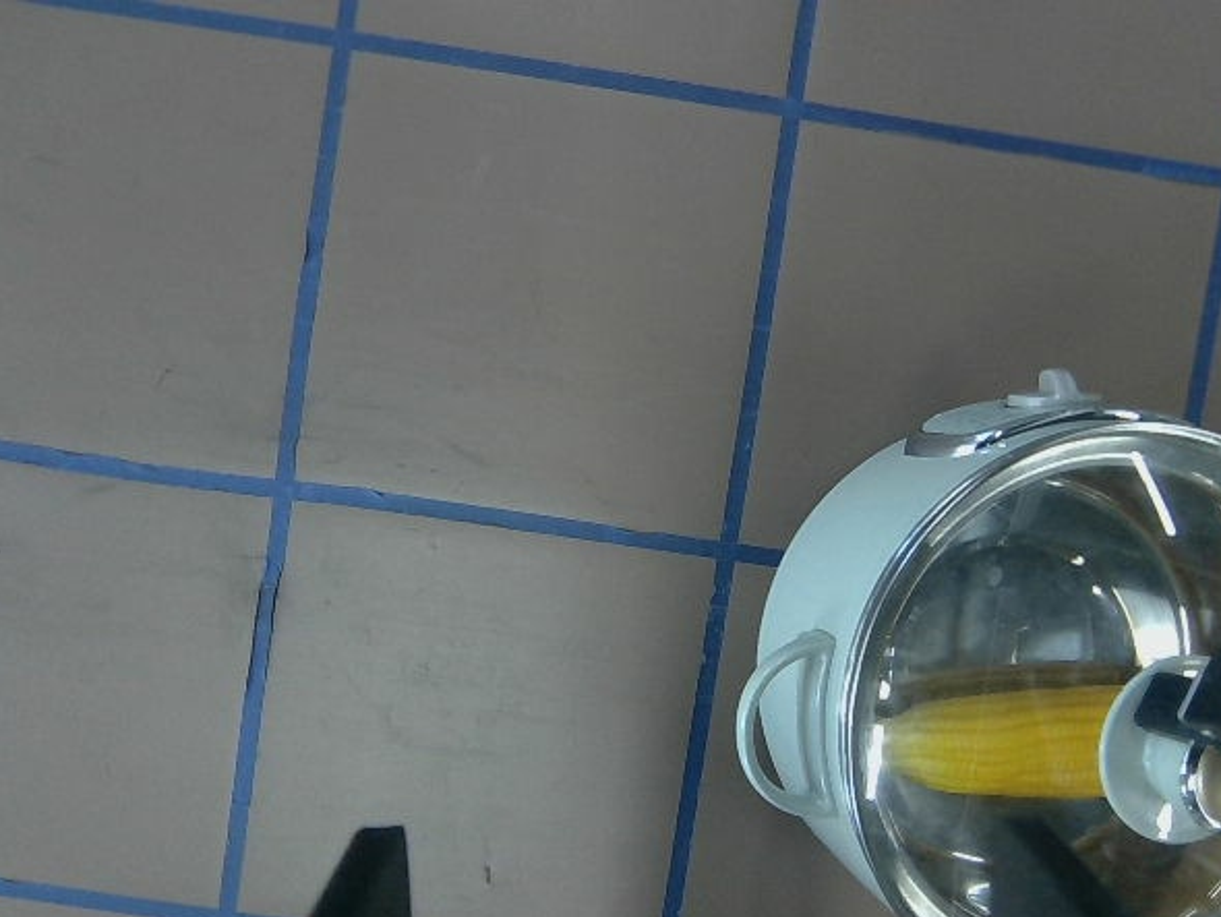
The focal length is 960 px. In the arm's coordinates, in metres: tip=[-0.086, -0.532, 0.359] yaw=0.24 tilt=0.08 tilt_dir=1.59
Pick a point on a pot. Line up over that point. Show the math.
Pot: at (843, 619)
Where the gripper would land: (630, 586)
Offset right in the picture: about 0.078 m
Offset up in the picture: about 0.004 m
Picture right, in the arm's axes = (cos(yaw), sin(yaw)) = (cos(0.24), sin(0.24)) = (0.971, 0.238)
Picture up, in the arm's axes = (-sin(yaw), cos(yaw)) = (-0.238, 0.971)
Move = offset right * picture right + offset up * picture up = 0.078 * (0.971, 0.238) + 0.004 * (-0.238, 0.971) = (0.075, 0.022) m
New position = tip + move = (-0.086, -0.532) + (0.075, 0.022) = (-0.011, -0.510) m
Length of the move = sqrt(0.075^2 + 0.022^2) = 0.078 m
Lined up already (within 0.02 m)? 0.078 >= 0.02, so no
